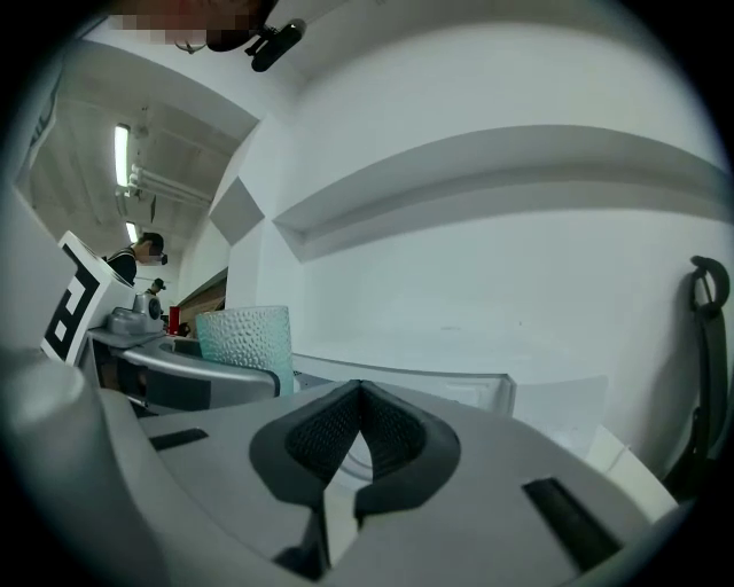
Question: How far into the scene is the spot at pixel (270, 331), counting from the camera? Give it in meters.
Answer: It's 0.108 meters away.

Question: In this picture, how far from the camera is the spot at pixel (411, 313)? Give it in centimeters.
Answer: It's 46.8 centimeters away.

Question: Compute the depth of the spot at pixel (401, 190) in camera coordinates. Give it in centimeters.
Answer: The spot at pixel (401, 190) sits about 50.8 centimeters away.

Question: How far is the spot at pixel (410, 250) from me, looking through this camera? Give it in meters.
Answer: Its depth is about 0.490 meters.

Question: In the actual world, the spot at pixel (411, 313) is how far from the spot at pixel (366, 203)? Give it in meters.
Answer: Close to 0.406 meters.

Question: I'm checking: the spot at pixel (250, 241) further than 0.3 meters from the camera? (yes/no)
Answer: yes

